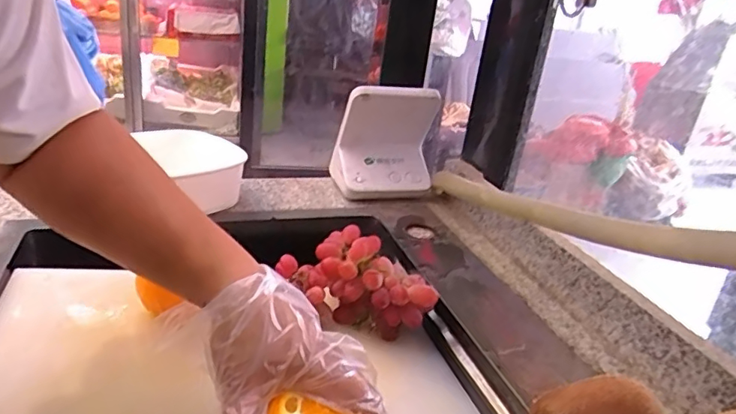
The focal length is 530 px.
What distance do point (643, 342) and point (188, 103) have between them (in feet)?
8.70

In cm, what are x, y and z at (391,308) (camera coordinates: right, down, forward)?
(2.0, 8.8, 46.1)

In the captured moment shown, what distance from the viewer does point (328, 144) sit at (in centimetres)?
284.0

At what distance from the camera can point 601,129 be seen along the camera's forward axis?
101.89 inches

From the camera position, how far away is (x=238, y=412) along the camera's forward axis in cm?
28.7

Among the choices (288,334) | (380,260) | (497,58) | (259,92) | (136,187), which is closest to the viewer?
(288,334)

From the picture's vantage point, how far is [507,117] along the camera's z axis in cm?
63.0

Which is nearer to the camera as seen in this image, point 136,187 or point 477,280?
point 136,187

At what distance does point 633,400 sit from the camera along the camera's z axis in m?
0.32

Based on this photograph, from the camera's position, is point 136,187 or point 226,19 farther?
point 226,19

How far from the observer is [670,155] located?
259.6 cm

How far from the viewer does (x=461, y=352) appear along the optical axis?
17.28 inches

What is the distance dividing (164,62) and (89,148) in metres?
2.60

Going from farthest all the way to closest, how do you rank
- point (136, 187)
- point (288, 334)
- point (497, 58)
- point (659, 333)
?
point (497, 58), point (659, 333), point (136, 187), point (288, 334)

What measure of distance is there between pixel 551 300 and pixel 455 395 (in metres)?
0.14

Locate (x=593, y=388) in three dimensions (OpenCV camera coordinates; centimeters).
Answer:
(13.5, 10.9, 32.6)

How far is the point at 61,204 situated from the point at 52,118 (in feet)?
0.18

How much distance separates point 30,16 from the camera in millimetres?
292

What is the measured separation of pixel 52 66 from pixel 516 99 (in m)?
0.47

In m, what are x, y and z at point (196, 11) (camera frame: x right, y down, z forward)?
(-0.881, -1.006, 2.676)

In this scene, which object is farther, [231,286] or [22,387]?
[22,387]

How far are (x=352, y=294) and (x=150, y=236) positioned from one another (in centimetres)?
19.6

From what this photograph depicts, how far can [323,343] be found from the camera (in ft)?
1.04
